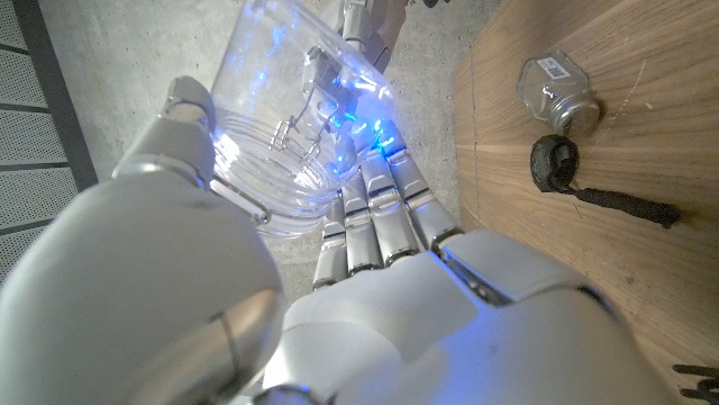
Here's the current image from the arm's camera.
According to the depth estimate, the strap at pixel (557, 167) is 27.7 centimeters from the camera.
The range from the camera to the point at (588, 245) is 26.7 centimeters.
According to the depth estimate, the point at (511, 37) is 39.1 centimeters from the camera.
